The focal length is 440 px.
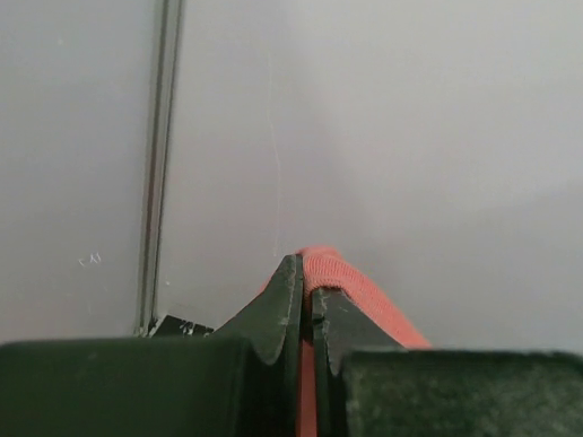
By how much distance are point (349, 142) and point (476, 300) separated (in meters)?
0.379

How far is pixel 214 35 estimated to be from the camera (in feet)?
2.186

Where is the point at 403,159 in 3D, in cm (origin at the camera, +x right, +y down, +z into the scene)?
(18.0, -9.4, 69.7)

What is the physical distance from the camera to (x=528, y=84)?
2.004ft

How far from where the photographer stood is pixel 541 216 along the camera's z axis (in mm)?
695

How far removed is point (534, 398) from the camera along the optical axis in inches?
1.20

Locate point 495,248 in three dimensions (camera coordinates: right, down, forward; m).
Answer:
(0.351, 0.052, 0.737)

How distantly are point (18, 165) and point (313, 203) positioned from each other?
0.438 meters

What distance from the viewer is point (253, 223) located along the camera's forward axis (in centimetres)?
80.8

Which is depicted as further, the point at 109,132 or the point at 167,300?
the point at 167,300

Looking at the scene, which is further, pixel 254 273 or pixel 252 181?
pixel 254 273

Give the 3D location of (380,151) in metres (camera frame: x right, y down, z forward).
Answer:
(0.142, -0.107, 0.698)

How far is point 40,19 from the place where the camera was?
1.441ft

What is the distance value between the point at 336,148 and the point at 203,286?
1.339 feet

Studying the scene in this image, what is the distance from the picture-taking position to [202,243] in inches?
33.73

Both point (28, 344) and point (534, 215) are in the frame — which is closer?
point (28, 344)

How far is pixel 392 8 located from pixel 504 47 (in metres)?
0.167

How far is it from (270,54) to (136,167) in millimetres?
283

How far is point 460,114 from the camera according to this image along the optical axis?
0.648 m

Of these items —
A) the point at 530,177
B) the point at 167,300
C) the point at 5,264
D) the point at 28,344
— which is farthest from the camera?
the point at 167,300

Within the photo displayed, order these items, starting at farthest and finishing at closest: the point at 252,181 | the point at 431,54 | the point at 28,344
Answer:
the point at 252,181 > the point at 431,54 > the point at 28,344

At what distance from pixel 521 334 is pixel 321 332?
863 millimetres

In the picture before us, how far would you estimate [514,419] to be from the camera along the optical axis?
0.097ft
